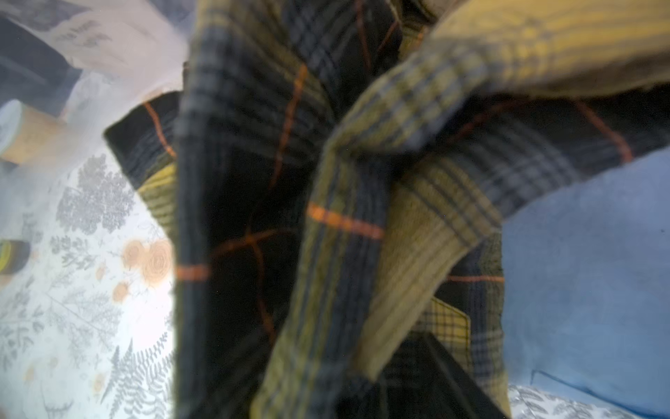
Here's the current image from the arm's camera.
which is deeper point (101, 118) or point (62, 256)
point (101, 118)

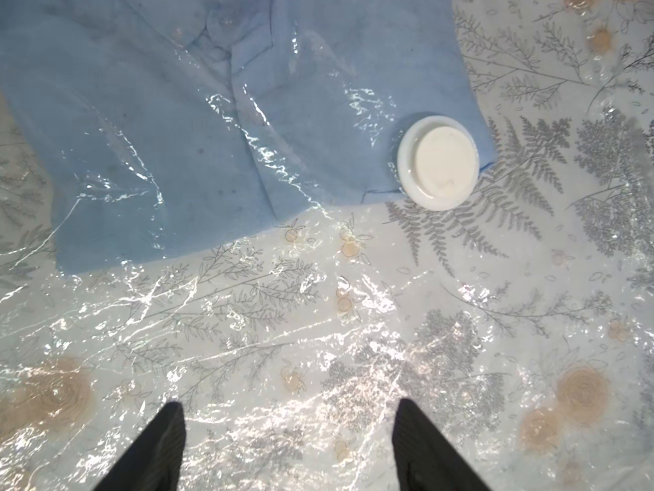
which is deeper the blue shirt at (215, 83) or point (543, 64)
point (543, 64)

